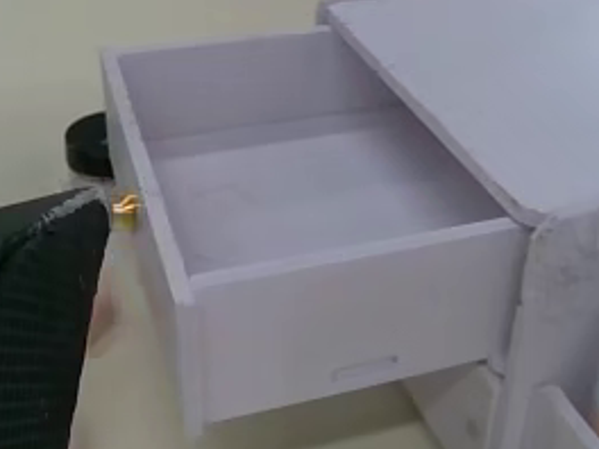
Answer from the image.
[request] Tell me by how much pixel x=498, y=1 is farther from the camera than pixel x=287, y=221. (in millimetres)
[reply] 52 mm
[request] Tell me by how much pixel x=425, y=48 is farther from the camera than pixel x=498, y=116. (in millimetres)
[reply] 42 mm
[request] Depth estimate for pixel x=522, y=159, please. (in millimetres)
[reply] 254 mm
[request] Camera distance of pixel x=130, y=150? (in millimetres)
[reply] 271 mm
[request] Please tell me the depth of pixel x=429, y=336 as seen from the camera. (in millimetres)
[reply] 252 mm
